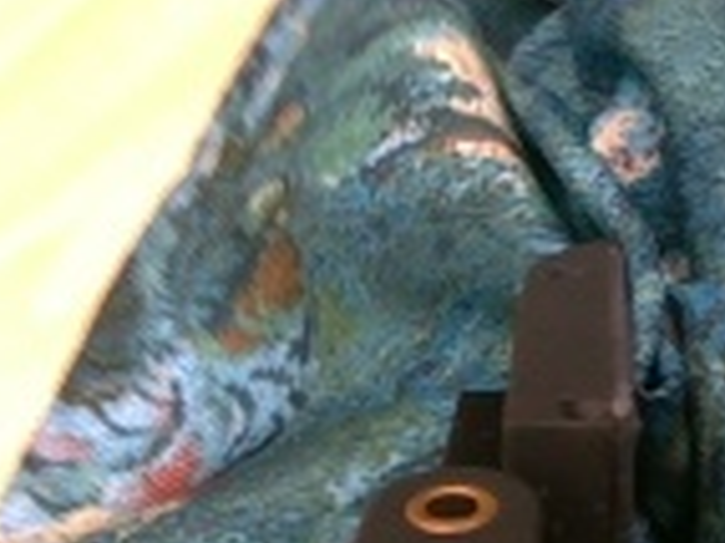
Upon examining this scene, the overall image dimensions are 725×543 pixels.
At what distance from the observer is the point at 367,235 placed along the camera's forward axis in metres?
0.151

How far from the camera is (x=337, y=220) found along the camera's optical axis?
0.156 m

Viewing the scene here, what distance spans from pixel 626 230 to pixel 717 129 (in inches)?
0.65

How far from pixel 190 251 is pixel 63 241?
0.028m

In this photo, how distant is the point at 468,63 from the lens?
165 millimetres

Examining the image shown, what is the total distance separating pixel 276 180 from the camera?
0.174 meters

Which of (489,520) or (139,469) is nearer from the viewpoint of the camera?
(489,520)

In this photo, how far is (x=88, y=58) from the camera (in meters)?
0.211

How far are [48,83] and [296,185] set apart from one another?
0.214 feet

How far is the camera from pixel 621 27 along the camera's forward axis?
5.82 inches

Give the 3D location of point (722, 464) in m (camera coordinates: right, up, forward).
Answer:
(0.031, -0.017, 0.091)

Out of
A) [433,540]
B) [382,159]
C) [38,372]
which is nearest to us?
[433,540]

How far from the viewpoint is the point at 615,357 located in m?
0.085

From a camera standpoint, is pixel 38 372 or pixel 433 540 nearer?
pixel 433 540

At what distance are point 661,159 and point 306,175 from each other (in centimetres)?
5.5

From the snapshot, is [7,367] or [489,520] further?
[7,367]

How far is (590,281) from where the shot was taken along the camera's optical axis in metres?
0.104

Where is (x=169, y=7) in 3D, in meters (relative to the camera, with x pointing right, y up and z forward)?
(-0.033, 0.048, 0.212)

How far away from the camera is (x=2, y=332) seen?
0.188 metres

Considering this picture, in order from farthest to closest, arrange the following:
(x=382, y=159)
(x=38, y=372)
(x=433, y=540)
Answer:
(x=38, y=372) > (x=382, y=159) > (x=433, y=540)

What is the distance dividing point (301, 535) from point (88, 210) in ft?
0.326

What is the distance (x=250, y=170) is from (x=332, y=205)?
2.6 cm

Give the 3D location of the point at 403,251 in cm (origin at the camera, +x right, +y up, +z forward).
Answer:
(0.6, 0.3, 14.8)
